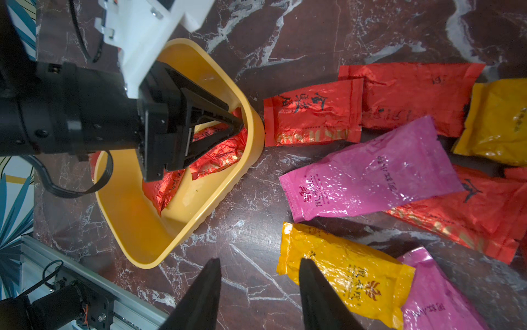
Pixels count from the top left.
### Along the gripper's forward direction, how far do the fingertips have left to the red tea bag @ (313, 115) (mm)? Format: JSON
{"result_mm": 123}

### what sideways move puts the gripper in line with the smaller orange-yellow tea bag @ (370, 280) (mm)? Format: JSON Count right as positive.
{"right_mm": 97}

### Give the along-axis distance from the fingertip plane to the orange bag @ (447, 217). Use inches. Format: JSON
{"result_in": 1.9}

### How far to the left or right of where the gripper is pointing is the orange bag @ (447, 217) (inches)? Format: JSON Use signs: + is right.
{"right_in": 5.7}

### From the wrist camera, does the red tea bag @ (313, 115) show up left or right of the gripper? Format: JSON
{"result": "right"}

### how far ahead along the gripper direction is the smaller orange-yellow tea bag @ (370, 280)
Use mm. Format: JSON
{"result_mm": 40}

